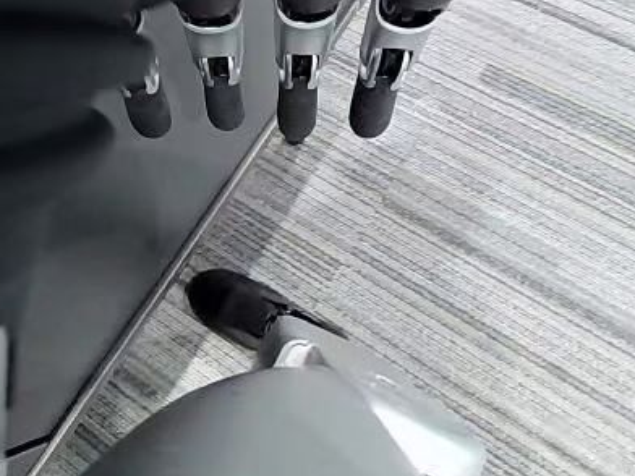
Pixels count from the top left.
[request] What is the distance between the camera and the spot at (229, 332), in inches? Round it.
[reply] 21
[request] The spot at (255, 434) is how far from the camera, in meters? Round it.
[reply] 0.13
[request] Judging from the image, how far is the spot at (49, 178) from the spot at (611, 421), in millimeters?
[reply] 606
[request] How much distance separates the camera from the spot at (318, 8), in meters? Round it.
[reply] 0.12
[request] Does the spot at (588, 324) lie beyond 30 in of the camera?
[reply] No
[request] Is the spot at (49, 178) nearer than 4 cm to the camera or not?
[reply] No
